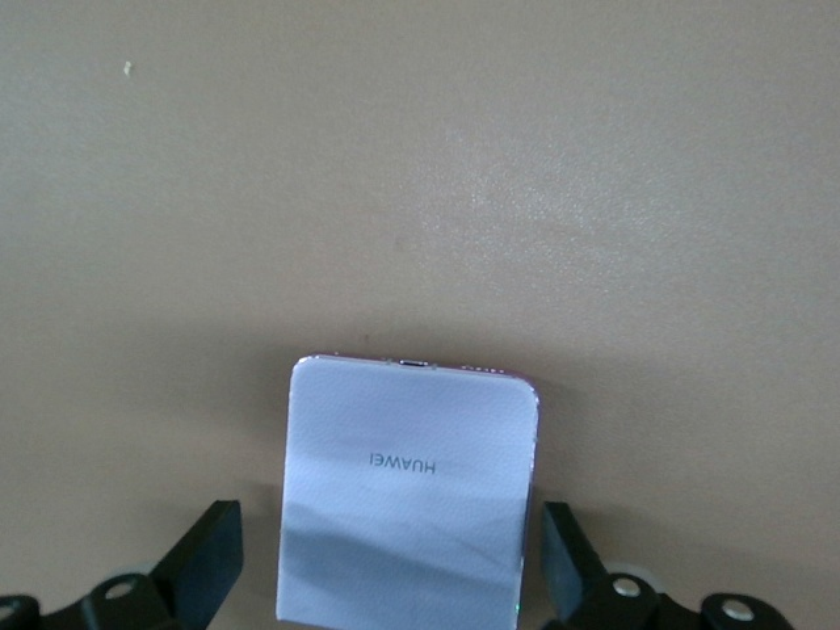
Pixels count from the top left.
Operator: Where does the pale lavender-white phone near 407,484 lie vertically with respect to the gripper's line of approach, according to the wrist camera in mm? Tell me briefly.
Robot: Nudge it 16 mm up.
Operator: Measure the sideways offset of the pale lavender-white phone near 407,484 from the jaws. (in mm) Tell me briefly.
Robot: Around 6 mm right.
